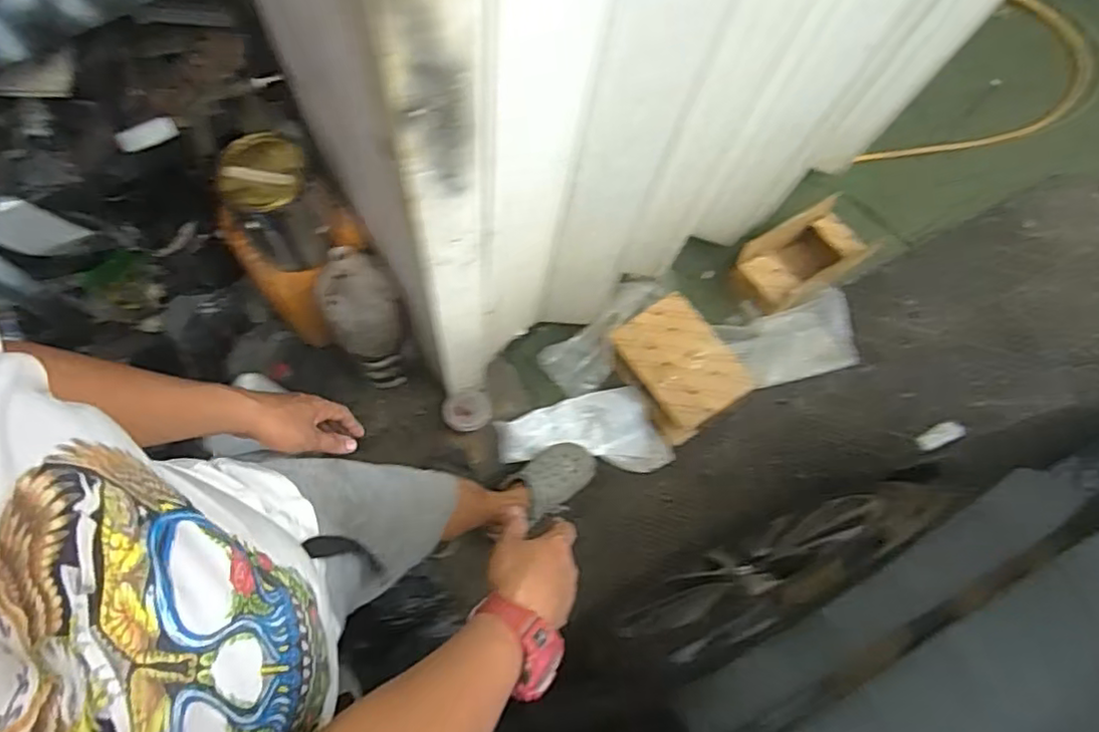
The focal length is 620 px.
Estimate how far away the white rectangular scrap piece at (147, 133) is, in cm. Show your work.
Edge pixels: (117, 146), (177, 124)
Physical size ≈ 11.5 cm
Size in the image = √((177 − 117)² + (146 − 124)²) = 64 px
Distance = focal length × physical size ÷ size in the image = 620 × 11.5 ÷ 64 = 111.4 cm
